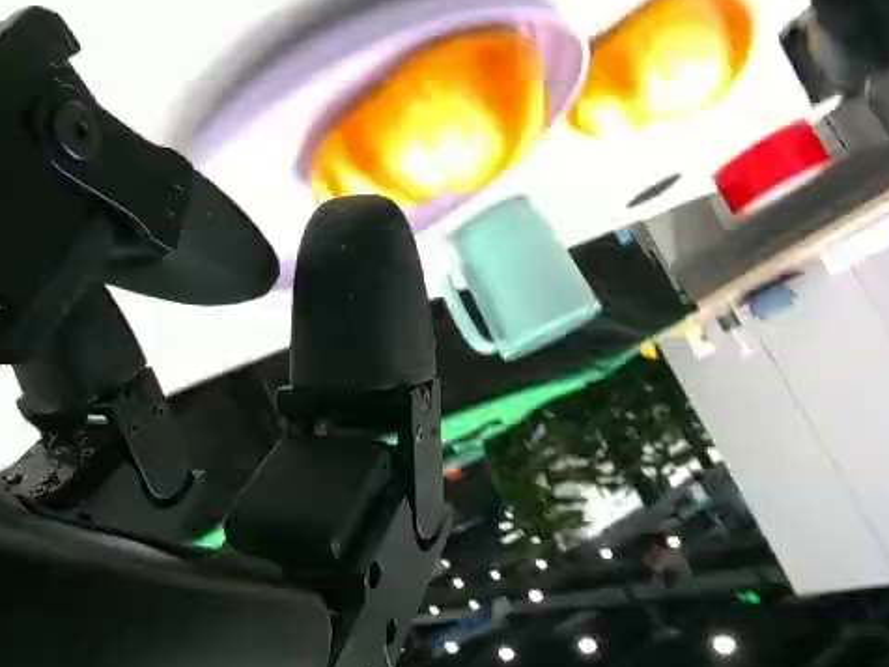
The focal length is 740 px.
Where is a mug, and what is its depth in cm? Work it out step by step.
Position in the image: (531, 292)
Endpoints: (452, 318), (565, 247)
Size in the image = sqrt((565 - 452)**2 + (318 - 247)**2) = 133 px
True size ~ 9.5 cm
Depth = focal length * true size / size in the image = 740 * 9.5 / 133 = 52.9 cm
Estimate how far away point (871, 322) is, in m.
2.167
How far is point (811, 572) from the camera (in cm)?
267.9
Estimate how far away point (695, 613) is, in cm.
417.4
